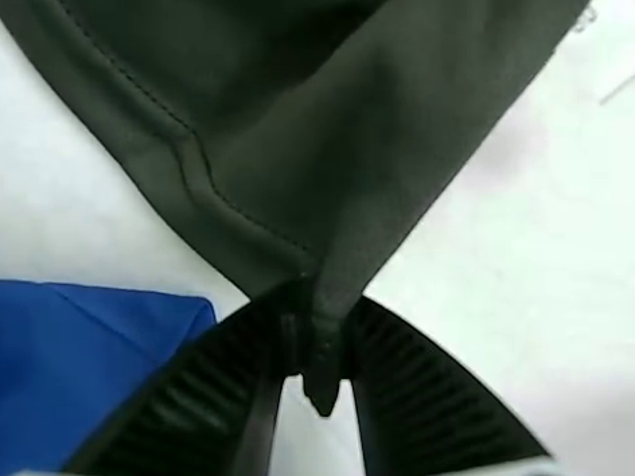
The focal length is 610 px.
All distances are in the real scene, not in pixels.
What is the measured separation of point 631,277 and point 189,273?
0.394 ft

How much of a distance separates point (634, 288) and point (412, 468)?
0.109 metres

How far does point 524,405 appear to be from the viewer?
18.2 centimetres

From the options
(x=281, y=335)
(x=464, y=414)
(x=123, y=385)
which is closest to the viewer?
(x=464, y=414)

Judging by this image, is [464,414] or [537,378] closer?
[464,414]

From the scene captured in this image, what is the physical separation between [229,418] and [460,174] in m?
0.088

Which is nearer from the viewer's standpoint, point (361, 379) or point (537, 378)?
point (361, 379)

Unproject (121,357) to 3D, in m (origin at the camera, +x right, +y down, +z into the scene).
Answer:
(-0.049, 0.030, 0.157)

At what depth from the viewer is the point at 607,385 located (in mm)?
177

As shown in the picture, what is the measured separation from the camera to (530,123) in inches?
5.69

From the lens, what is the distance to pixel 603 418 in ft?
0.598

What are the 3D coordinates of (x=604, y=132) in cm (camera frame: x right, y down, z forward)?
(7.0, -2.6, 14.5)

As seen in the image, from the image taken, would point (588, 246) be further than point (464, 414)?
Yes

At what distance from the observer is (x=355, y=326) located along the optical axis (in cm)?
12.0

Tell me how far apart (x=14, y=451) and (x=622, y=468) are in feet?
0.573

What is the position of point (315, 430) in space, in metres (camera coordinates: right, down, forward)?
(0.000, 0.053, 0.171)

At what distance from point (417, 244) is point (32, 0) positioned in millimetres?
106

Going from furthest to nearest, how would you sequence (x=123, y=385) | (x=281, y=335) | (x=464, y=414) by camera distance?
(x=123, y=385)
(x=281, y=335)
(x=464, y=414)

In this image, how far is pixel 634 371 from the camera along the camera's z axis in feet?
0.572

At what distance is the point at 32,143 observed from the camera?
0.506 feet

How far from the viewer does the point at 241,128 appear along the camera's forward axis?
142mm

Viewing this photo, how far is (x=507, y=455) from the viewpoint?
83 mm
